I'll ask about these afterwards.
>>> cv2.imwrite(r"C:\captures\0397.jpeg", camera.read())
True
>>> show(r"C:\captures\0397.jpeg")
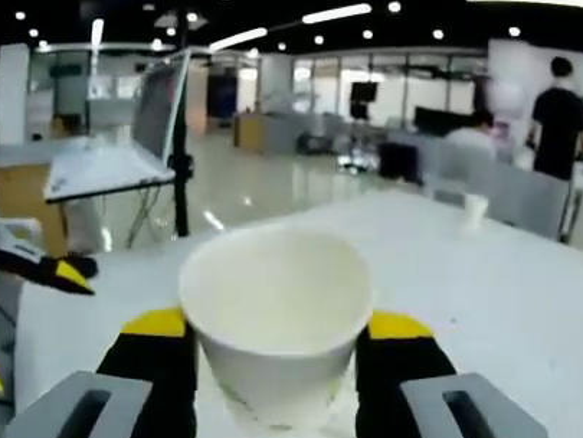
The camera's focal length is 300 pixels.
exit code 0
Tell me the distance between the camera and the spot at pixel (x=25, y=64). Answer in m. 3.71
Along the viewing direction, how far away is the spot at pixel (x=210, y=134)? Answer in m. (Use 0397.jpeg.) 5.87
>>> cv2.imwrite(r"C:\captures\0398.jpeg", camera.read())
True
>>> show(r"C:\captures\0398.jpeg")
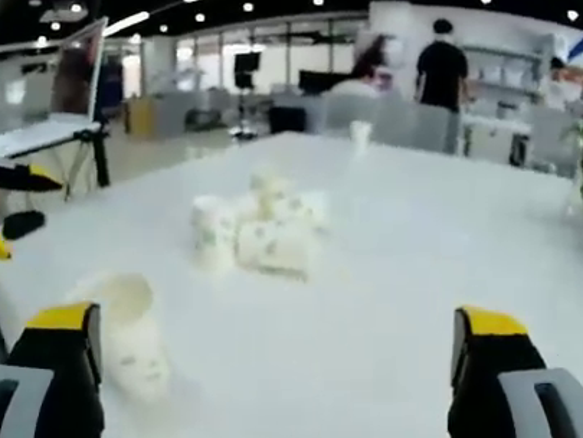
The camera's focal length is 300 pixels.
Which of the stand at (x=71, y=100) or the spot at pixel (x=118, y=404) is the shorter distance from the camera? spot at pixel (x=118, y=404)
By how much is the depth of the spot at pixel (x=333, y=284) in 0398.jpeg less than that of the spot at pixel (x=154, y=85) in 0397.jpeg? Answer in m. 0.27
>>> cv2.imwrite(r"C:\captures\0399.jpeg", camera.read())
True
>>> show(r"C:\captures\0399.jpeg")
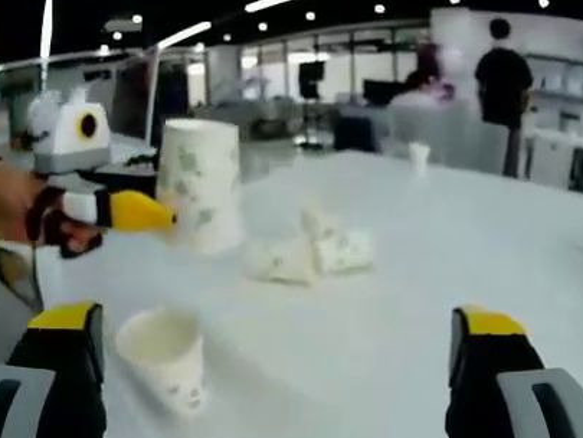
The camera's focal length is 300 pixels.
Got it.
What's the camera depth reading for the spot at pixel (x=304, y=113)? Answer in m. 5.13
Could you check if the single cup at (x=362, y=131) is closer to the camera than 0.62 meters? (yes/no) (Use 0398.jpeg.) no
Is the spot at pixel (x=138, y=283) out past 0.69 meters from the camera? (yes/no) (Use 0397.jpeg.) no
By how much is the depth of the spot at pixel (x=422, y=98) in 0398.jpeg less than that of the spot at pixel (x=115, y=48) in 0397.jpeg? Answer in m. 2.29
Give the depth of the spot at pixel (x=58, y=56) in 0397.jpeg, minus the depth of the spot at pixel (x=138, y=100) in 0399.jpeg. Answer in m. 3.44
